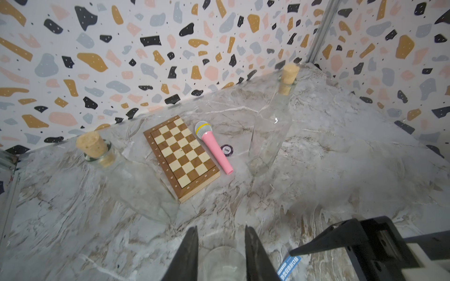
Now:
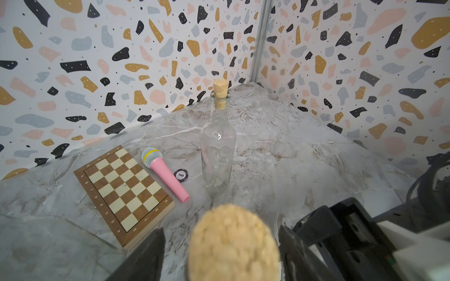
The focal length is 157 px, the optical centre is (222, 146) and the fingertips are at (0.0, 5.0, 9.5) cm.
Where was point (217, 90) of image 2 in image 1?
[286, 75]
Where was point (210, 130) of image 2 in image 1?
[268, 113]
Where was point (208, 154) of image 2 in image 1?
[258, 136]
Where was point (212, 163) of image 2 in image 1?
[259, 144]
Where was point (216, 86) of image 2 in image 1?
[286, 71]
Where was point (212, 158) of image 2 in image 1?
[261, 140]
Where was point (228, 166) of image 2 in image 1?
[272, 150]
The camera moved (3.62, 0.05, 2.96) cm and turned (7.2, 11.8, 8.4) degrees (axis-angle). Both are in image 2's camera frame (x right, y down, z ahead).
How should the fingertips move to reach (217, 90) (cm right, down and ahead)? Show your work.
In image 1: (286, 75)
Lens distortion: small
Without the rotation = (286, 75) rotated by (-7.2, -11.8, -8.4) degrees = (240, 95)
Disparity in x = 240 - 217 = 23 px
Pixels from centre = 240 - 222 = 18 px
Depth = (focal length × move right - pixels from centre × move ahead) / disparity = (157 × 3.62 - 18 × 2.96) / 23 = (568.34 - 53.28) / 23 = 515.06 / 23 = 22.4 cm
Right of the camera ≈ -0.6 cm
Down from the camera ≈ -7.5 cm
From the fingertips = (right, down, depth) - fingertips = (-0.6, -7.5, 22.4) - (0.0, 5.0, 9.5) = (-0.6, -12.5, 12.9) cm
Between the fingers? no
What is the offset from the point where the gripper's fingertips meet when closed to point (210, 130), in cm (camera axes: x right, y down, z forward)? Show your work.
In image 1: (268, 113)
Lens distortion: small
Without the rotation = (268, 113) rotated by (-7.2, -11.8, -8.4) degrees = (230, 130)
Disparity in x = 230 - 210 = 20 px
Pixels from centre = 230 - 222 = 8 px
Depth = (focal length × move right - pixels from centre × move ahead) / disparity = (157 × 3.62 - 8 × 2.96) / 20 = (568.34 - 23.68) / 20 = 544.66 / 20 = 27.2 cm
Right of the camera ≈ -2.0 cm
Down from the camera ≈ -2.6 cm
From the fingertips = (right, down, depth) - fingertips = (-2.0, -2.6, 27.2) - (0.0, 5.0, 9.5) = (-2.0, -7.6, 17.7) cm
Between the fingers? no
